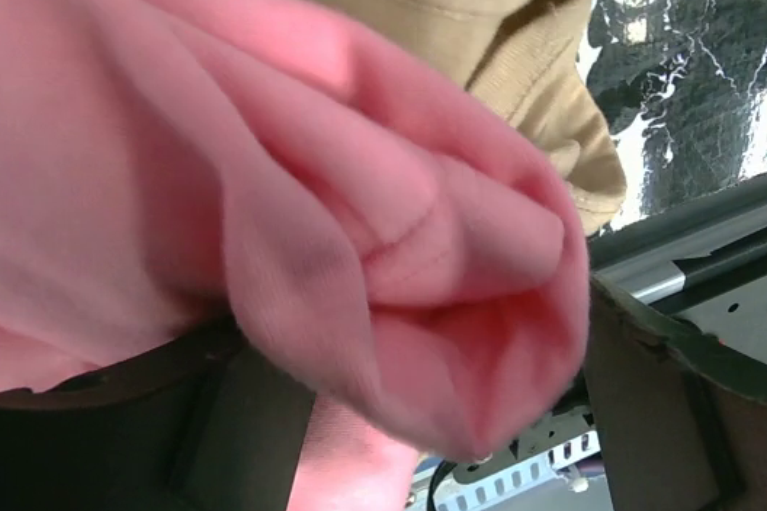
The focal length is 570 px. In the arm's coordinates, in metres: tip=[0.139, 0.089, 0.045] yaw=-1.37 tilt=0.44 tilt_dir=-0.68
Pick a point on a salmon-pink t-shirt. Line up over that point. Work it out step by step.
Salmon-pink t-shirt: pixel (278, 193)
Going straight down, the gripper lands at: (403, 204)
Offset right in the image ≈ -0.038 m
Offset up in the image ≈ 0.055 m
Image right, in the arm's axes = (cos(yaw), sin(yaw)) = (cos(-1.37), sin(-1.37)) = (0.199, -0.980)
Image up, in the arm's axes = (-sin(yaw), cos(yaw)) = (0.980, 0.199)
Move = offset right × image right + offset up × image up = -0.038 × (0.199, -0.980) + 0.055 × (0.980, 0.199) = (0.046, 0.048) m
Goal = tip + move = (0.139, 0.089) + (0.046, 0.048) = (0.185, 0.137) m
Length of the move = √(0.046² + 0.048²) = 0.066 m
Lined up already (within 0.02 m)? 0.066 ≥ 0.02, so no
